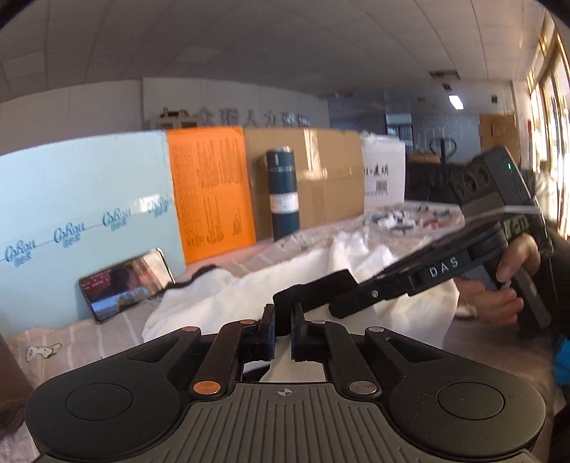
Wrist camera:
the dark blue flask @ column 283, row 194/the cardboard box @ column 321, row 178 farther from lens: The cardboard box
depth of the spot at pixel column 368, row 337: 0.090 m
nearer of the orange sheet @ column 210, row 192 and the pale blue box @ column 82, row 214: The pale blue box
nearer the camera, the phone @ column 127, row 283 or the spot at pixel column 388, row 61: The phone @ column 127, row 283
